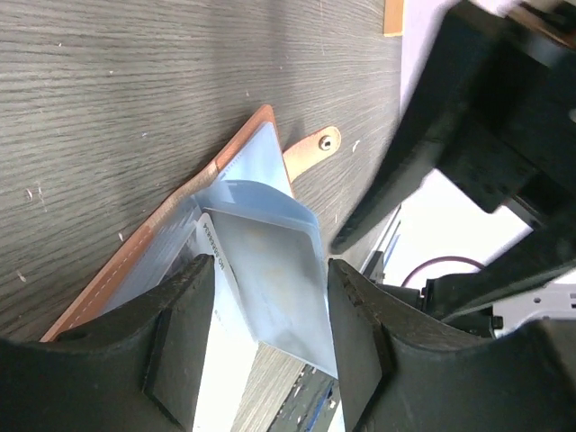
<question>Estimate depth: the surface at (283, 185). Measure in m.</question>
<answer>0.223 meters</answer>
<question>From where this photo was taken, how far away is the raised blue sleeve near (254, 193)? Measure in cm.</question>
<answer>15.9 centimeters</answer>
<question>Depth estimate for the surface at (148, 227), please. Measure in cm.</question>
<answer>14.0 centimeters</answer>
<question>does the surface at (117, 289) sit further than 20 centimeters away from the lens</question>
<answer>nope</answer>
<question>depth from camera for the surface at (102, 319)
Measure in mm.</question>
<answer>84 millimeters</answer>
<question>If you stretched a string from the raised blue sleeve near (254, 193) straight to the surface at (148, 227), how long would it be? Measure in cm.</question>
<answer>4.4 centimeters</answer>
